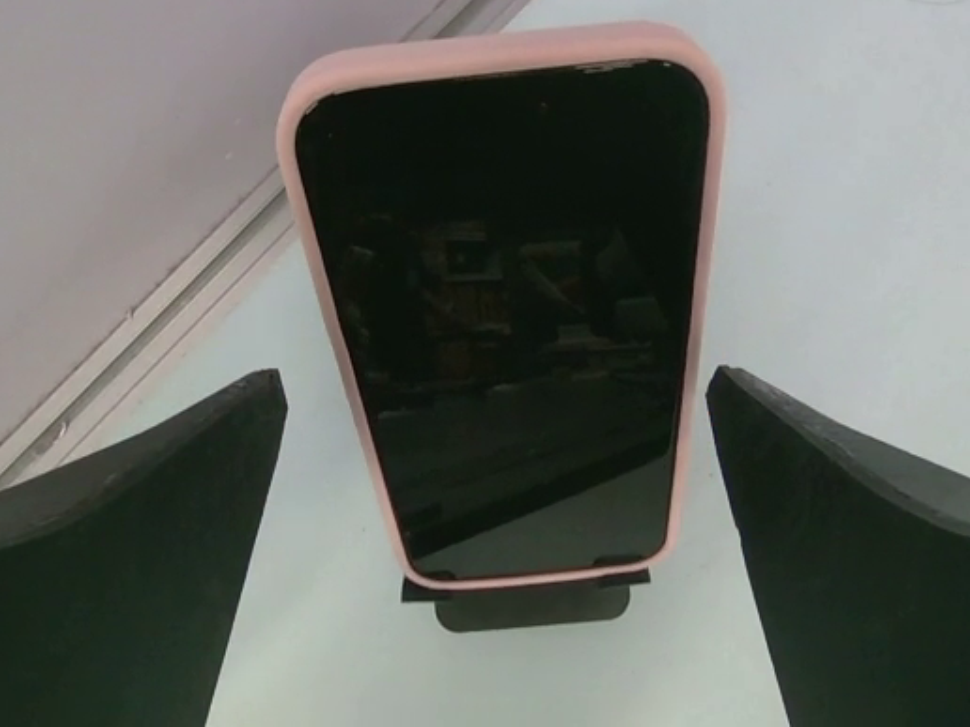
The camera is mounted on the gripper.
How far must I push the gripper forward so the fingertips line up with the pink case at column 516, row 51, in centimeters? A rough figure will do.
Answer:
2 centimetres
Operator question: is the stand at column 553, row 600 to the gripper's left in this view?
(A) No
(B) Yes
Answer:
A
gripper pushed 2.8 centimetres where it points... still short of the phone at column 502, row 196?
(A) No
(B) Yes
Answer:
A
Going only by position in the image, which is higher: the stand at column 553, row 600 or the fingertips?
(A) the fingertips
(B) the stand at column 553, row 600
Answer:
A
